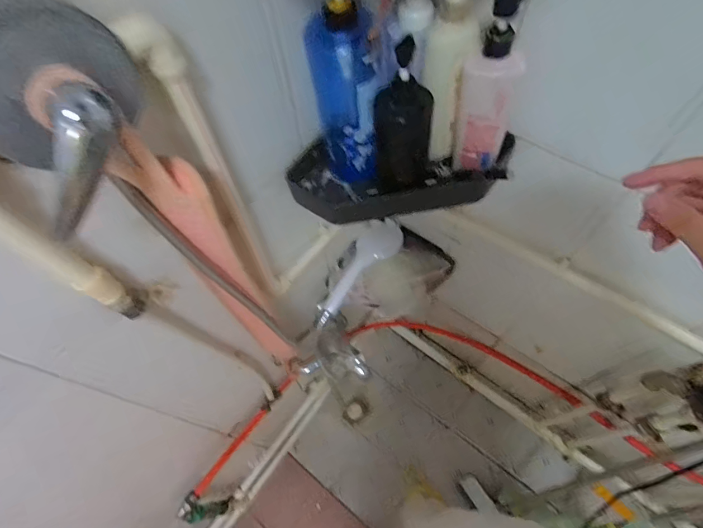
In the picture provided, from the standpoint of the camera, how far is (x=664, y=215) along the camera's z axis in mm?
275

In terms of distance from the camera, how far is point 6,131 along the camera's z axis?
0.244m

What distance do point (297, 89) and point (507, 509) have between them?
1271 mm

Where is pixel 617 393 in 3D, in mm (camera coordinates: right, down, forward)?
(530, 258, 790)

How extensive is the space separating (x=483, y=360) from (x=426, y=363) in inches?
9.89

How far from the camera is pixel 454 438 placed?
52.06 inches

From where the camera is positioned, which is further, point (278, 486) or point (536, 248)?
point (278, 486)

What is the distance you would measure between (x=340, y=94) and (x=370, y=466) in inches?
46.28

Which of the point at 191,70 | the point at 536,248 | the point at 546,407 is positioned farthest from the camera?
the point at 546,407

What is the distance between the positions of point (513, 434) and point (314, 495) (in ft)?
2.187

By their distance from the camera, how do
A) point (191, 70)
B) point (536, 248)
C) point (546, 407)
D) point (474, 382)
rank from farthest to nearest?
point (474, 382), point (546, 407), point (536, 248), point (191, 70)

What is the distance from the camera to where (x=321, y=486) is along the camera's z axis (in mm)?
1251

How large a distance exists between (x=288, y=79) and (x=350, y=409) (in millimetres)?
1121

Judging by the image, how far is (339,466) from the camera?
4.158 ft

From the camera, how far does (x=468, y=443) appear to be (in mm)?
1310

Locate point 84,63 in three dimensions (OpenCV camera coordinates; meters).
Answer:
(-0.174, -0.131, 0.258)

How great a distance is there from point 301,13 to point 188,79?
0.151m

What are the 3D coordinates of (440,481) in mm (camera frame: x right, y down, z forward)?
(284, 699, 1271)

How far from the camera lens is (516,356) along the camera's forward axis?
1044 millimetres

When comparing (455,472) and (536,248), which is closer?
(536,248)

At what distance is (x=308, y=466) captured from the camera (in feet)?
4.158

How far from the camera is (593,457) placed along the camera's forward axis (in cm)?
109.5
